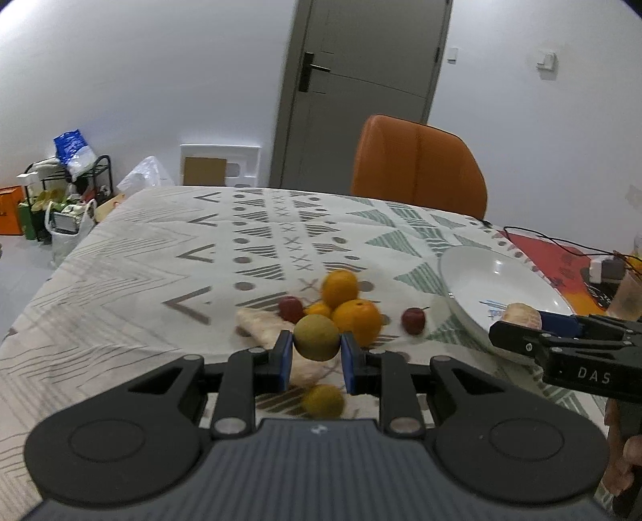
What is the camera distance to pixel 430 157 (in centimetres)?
80.4

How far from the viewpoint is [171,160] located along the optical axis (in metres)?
1.499

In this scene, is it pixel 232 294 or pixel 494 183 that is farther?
pixel 494 183

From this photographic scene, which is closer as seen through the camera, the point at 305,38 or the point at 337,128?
the point at 305,38

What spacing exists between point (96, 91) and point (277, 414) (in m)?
1.939

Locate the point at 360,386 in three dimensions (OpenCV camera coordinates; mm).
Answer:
(15, 41, 97)

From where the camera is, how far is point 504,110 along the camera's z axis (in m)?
0.992

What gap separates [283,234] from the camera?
379 mm

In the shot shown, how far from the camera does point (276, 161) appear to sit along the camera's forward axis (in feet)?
5.327

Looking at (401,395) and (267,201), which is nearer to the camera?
(401,395)

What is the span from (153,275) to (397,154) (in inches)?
27.38

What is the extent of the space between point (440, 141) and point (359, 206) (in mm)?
512

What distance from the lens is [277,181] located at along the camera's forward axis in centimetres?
169.1

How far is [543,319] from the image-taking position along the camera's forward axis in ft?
0.640

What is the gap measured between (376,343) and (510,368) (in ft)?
0.479

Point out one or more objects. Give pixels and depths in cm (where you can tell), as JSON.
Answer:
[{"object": "yellow-green round fruit", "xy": [316, 336], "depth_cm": 13.6}, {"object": "wrapped peeled segment", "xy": [261, 324], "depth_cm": 22.4}, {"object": "white adapter", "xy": [605, 271]}, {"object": "orange chair", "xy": [417, 168], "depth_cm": 81.0}, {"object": "plate", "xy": [481, 280], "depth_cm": 35.2}, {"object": "small tangerine", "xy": [317, 310]}]

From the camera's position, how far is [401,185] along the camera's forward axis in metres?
0.793

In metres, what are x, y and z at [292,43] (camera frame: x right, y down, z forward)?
(-0.137, -1.187, 1.251)
